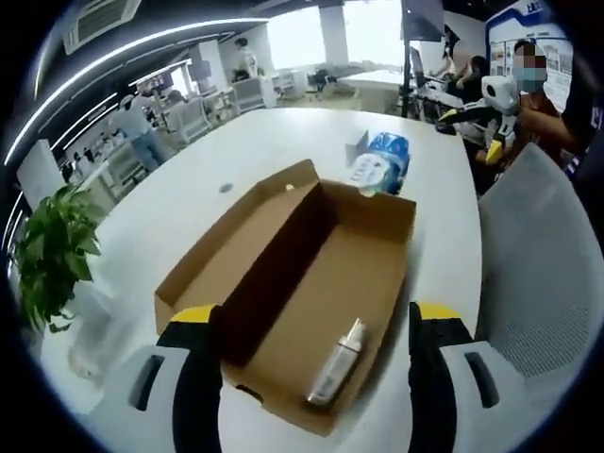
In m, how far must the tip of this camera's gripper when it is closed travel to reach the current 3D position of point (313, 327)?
0.143

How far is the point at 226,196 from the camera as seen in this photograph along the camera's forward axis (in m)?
0.463

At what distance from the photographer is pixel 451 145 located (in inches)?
21.10

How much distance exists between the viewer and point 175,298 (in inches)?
10.04

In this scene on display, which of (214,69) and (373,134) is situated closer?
(373,134)

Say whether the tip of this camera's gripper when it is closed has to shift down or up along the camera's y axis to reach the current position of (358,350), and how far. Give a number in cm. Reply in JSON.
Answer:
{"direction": "down", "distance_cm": 9.7}

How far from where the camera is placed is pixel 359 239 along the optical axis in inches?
12.81

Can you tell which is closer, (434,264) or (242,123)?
(434,264)

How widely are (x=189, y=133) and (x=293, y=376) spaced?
297.5 cm

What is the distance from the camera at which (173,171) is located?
0.658 m

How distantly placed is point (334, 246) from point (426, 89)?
44.35 inches

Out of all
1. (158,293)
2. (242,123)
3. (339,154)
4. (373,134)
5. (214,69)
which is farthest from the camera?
(214,69)

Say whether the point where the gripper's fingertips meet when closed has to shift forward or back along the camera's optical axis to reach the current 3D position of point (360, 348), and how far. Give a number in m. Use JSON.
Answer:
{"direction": "forward", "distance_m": 0.081}

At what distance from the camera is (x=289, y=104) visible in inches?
152.13

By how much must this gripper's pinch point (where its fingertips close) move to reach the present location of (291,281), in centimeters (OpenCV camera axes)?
(-2.6, 4.1, 15.8)

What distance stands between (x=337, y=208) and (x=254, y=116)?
3.028 ft

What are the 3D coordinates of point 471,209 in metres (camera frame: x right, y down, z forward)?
(0.356, -0.022, 0.336)

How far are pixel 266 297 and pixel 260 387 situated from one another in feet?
0.414

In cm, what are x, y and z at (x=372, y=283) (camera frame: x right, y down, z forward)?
(8.9, 9.3, 26.7)

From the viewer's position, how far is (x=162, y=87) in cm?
196.8

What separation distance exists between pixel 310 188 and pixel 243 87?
2970mm

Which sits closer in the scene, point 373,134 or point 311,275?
point 311,275

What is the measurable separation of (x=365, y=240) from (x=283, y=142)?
470 mm

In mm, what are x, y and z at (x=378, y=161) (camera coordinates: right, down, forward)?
(133, -111, 363)

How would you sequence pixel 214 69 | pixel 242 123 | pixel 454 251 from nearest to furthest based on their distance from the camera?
pixel 454 251 < pixel 242 123 < pixel 214 69

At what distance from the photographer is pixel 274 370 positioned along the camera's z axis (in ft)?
0.642

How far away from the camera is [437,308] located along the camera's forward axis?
0.088 metres
